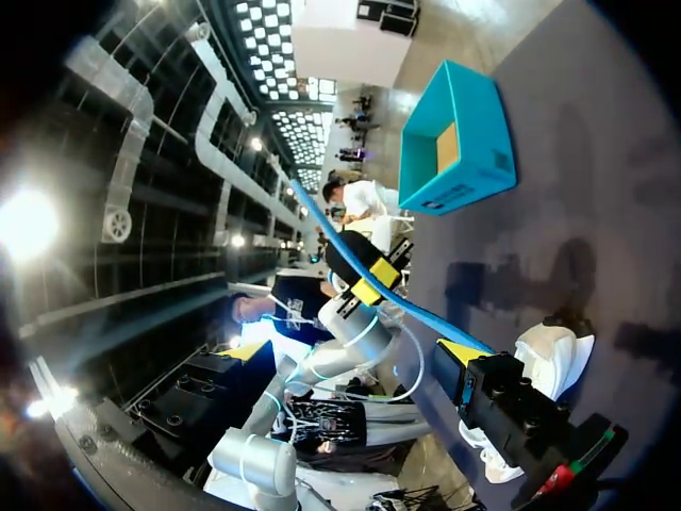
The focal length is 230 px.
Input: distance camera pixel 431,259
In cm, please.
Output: 72.0 centimetres or so.
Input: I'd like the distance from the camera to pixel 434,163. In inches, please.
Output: About 26.9 inches from the camera.
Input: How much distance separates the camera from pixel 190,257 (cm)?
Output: Approximately 443.4 centimetres.
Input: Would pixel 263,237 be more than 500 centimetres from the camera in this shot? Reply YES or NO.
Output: YES
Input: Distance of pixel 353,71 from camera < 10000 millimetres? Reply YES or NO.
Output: YES
